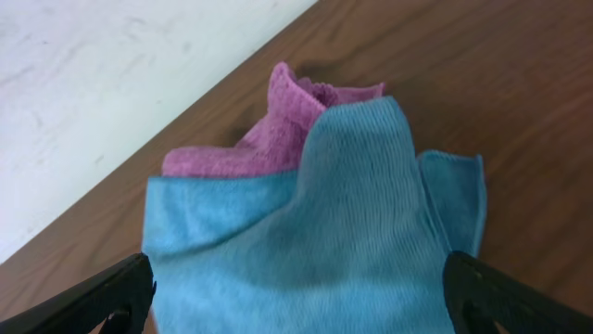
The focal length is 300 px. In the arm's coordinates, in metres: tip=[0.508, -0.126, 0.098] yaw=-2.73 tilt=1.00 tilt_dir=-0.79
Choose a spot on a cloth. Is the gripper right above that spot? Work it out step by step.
Cloth: at (303, 250)
Spot straight below the gripper: (366, 293)
Offset right in the image ≈ -0.031 m
Offset up in the image ≈ 0.022 m
Image right, in the arm's axes = (cos(yaw), sin(yaw)) = (cos(-2.73), sin(-2.73)) = (-0.916, -0.400)
Image up, in the arm's axes = (-sin(yaw), cos(yaw)) = (0.400, -0.916)
Move = offset right * image right + offset up * image up = -0.031 * (-0.916, -0.400) + 0.022 * (0.400, -0.916) = (0.037, -0.008) m
Goal = tip + move = (0.508, -0.126) + (0.037, -0.008) = (0.545, -0.134) m
Length of the move = sqrt(0.037^2 + (-0.008)^2) = 0.038 m
Lined up (within 0.02 m)? 0.038 >= 0.02, so no
